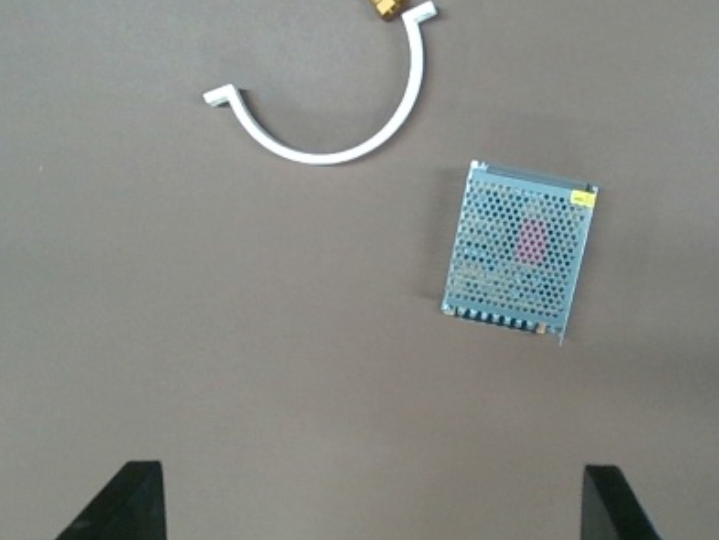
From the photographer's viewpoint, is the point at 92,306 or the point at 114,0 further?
the point at 92,306

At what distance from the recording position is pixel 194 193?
61.6 centimetres

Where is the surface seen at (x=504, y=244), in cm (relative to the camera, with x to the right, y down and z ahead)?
(11.4, -2.0, 55.0)

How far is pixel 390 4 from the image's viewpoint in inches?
21.21

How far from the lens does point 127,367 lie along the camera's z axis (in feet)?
2.154

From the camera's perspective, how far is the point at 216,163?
60.8cm

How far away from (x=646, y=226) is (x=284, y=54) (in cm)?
33.0

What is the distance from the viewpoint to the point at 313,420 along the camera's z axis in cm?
64.0

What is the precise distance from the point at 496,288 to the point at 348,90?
201 mm

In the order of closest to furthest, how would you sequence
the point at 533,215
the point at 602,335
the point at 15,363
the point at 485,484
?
the point at 533,215
the point at 602,335
the point at 485,484
the point at 15,363

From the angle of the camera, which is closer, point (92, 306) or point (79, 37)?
point (79, 37)

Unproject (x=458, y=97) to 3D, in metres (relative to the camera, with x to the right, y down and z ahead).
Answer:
(0.081, -0.140, 0.567)

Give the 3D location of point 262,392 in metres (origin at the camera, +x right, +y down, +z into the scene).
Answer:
(-0.084, 0.108, 0.642)

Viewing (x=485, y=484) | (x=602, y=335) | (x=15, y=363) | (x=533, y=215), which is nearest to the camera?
(x=533, y=215)

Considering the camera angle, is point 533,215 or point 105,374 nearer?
point 533,215

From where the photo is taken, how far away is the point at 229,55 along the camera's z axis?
0.589 metres

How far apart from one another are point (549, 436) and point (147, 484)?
0.518 meters

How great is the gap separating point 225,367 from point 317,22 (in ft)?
1.005

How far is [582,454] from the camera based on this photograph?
61.0cm

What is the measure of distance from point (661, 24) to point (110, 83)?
455mm

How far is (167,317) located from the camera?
64.2 centimetres

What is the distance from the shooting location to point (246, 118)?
1.879 ft

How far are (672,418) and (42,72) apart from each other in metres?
0.612
